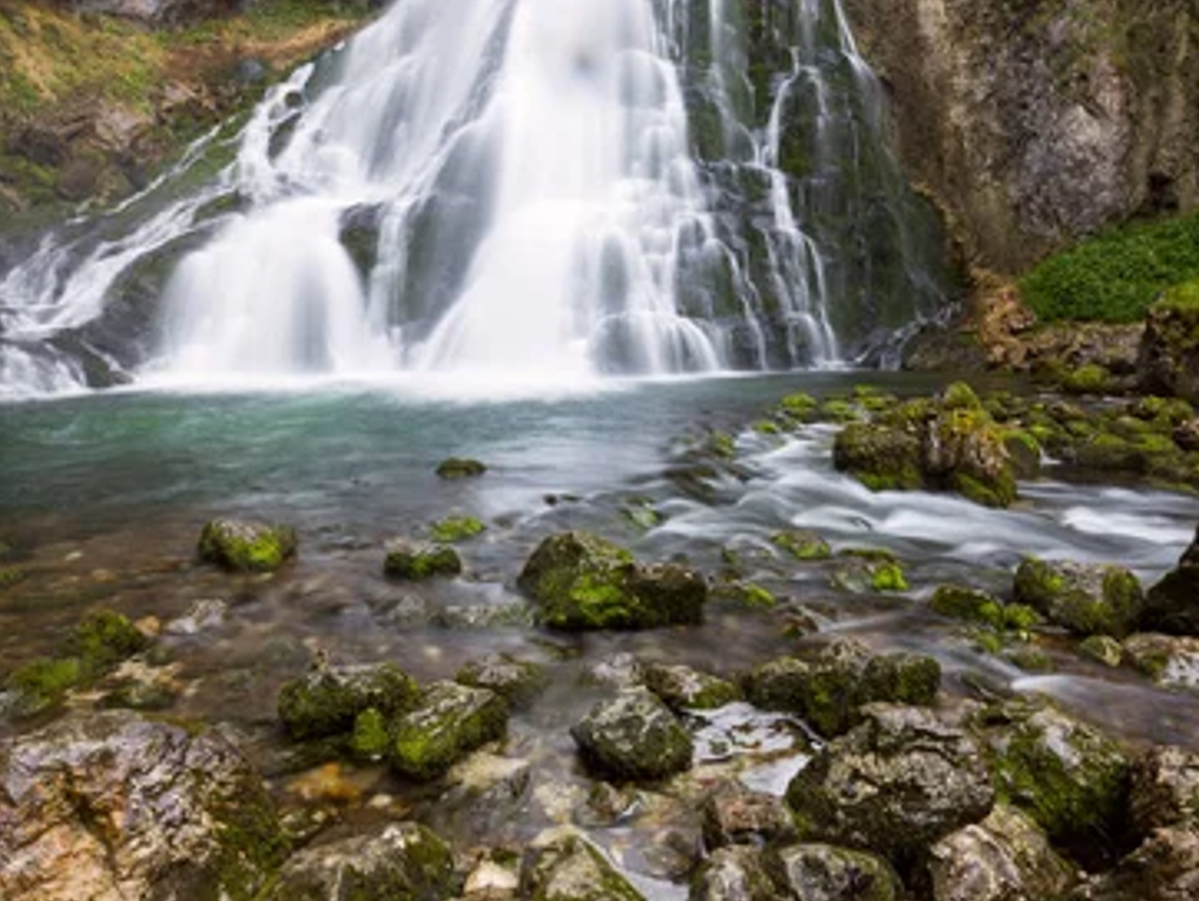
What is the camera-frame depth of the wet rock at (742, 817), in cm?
350.6
